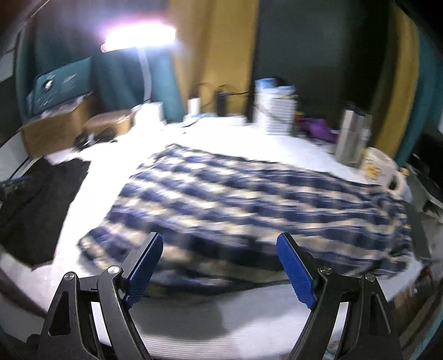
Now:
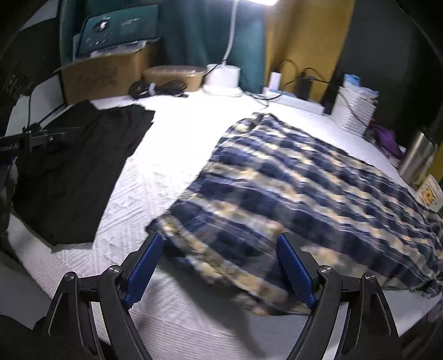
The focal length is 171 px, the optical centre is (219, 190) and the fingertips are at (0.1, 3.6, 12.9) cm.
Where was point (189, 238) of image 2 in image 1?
[96, 248]
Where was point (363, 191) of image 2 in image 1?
[253, 191]
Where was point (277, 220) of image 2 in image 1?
[139, 230]
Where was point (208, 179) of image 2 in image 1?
[112, 211]
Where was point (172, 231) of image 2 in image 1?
[89, 244]
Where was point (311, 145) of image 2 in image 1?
[205, 162]
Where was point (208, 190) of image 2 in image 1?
[112, 217]
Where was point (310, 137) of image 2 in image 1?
[208, 155]
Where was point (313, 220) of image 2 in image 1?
[162, 228]
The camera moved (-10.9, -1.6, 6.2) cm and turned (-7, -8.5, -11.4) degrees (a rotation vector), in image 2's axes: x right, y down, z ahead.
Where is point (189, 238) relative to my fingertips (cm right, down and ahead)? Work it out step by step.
Match in image 1: (96, 248)
Lens distortion: too large to triangulate
Depth by eye: about 12.4 cm
Right of the camera = (x - centre x) * depth / focal length = (189 - 219) * 12.4 / 171 = -2.2 cm
Down from the camera = (y - centre y) * depth / focal length = (238 - 190) * 12.4 / 171 = 3.5 cm
From the fingertips = (right, down, depth) - fingertips = (-2.2, 3.5, 12.4) - (0.1, 3.6, 12.9) = (-2.3, -0.1, -0.5) cm
Between the fingers? maybe
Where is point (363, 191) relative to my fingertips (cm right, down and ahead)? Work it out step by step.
Match in image 1: (253, 191)
Lens distortion: too large to triangulate
Depth by eye: about 17.1 cm
Right of the camera: about 19.5 cm
Down from the camera: about 0.1 cm
From the fingertips = (right, down, depth) - fingertips = (19.5, 0.1, 17.1) - (0.1, 3.6, 12.9) = (19.4, -3.5, 4.2) cm
Between the fingers? no
